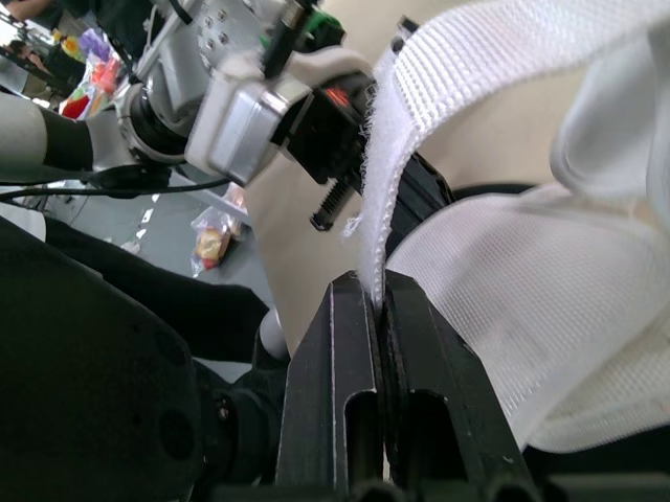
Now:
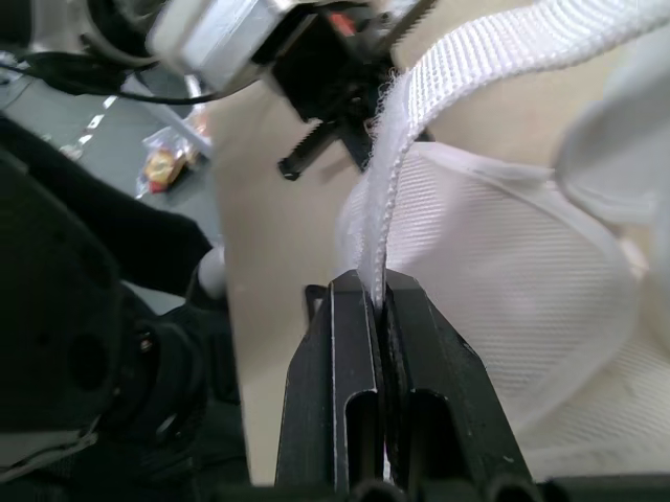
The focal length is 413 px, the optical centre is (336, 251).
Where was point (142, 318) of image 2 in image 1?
[217, 388]
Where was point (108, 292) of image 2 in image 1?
[183, 368]
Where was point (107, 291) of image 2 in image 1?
[182, 367]
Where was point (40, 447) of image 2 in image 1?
out of view
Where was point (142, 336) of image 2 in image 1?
[220, 404]
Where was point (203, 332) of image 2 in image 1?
[273, 391]
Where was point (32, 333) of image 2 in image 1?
[127, 415]
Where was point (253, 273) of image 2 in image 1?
[308, 326]
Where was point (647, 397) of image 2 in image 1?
out of view
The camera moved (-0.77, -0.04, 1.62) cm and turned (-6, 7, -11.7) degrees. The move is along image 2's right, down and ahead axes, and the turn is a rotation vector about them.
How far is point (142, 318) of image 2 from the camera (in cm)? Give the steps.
In image 1: (217, 388)
Lens distortion: small
Without the rotation = (217, 388) rotated by (6, -7, 11.7) degrees = (142, 315)
Disparity in y = 315 − 318 = -3 px, too small to triangulate
Estimated depth ≈ 31.3 cm
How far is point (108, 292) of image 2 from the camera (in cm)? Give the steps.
In image 1: (183, 368)
Lens distortion: small
Without the rotation = (183, 368) rotated by (6, -7, 11.7) degrees = (109, 288)
Disparity in y = 288 − 292 = -4 px, too small to triangulate
Estimated depth ≈ 26.0 cm
